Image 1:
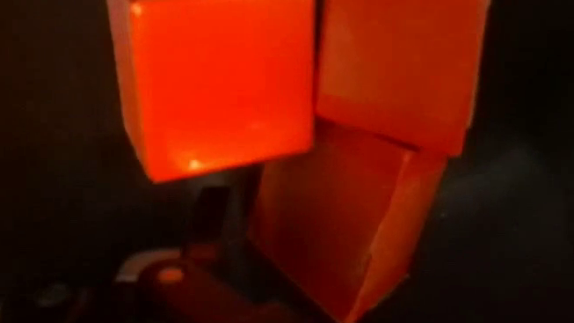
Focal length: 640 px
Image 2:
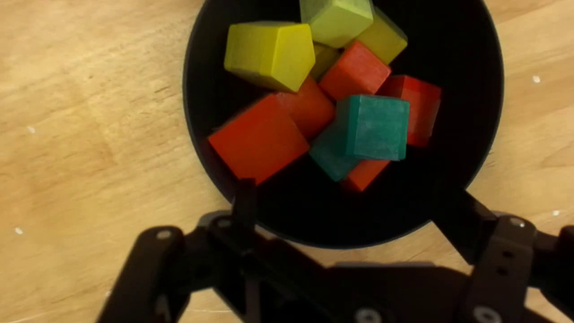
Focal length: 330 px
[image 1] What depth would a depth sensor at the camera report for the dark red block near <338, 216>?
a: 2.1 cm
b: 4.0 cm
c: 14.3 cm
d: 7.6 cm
c
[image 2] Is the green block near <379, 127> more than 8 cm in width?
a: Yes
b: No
b
